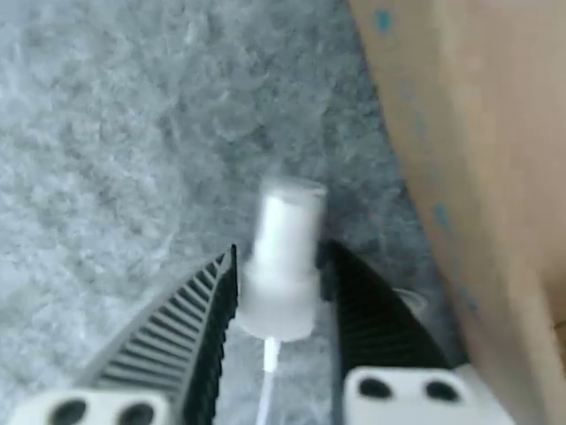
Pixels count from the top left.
The scene depth at the spot at pixel 225,407 is 5.1 inches.
Between the spot at pixel 218,146 and the spot at pixel 286,383, the distance is 3.1 inches.
The spot at pixel 331,19 and the spot at pixel 225,407 are 4.8 inches apart.
The camera's distance to the spot at pixel 308,296 is greater than its distance to the spot at pixel 544,334 by 1.6 inches.
